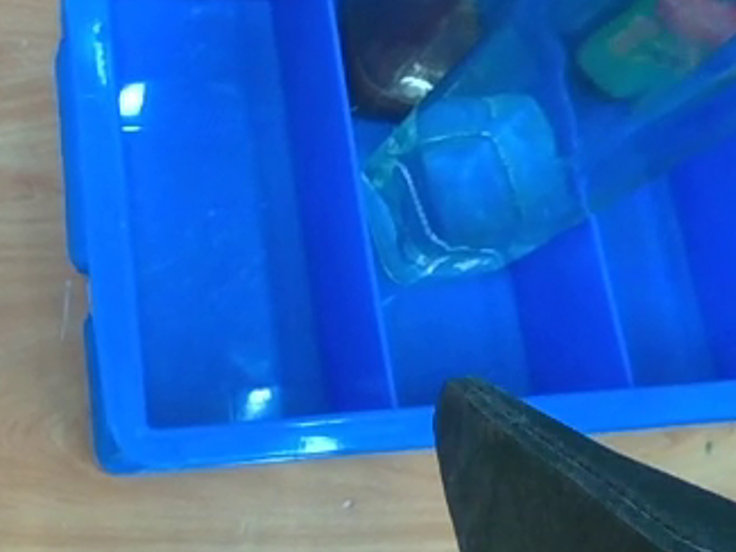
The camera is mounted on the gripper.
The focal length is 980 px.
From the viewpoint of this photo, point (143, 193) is 36 cm away.
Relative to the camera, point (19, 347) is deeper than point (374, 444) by 5 cm.
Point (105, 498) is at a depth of 33 cm.
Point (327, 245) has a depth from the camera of 35 cm.
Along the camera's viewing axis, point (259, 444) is 27 cm out.
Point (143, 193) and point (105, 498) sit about 11 cm from each other.
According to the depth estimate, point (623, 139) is 27 cm from the camera.
